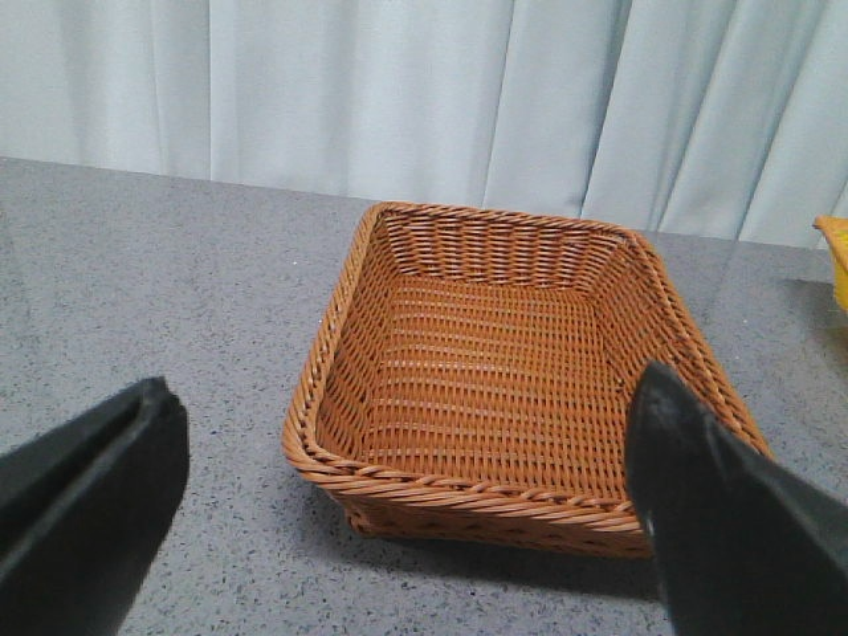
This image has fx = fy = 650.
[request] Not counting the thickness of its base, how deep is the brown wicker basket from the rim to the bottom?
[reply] 5.6 centimetres
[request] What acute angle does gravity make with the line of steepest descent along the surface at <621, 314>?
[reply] 26 degrees
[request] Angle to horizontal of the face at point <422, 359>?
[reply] 2 degrees
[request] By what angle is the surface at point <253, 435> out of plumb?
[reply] 90 degrees
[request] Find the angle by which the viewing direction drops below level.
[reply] 31 degrees
